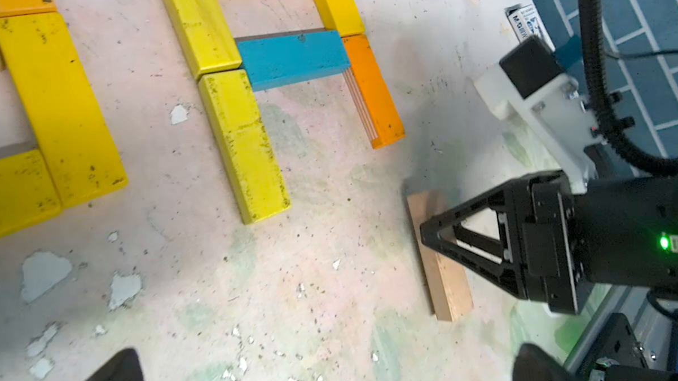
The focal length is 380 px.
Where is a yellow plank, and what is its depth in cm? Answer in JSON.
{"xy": [32, 38], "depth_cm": 18.6}
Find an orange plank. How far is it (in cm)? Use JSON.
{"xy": [382, 122], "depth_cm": 30.1}
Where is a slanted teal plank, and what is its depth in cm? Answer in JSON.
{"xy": [289, 59], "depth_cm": 26.7}
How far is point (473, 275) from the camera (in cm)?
32.5
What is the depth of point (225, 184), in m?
0.233
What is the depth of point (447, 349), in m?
0.288
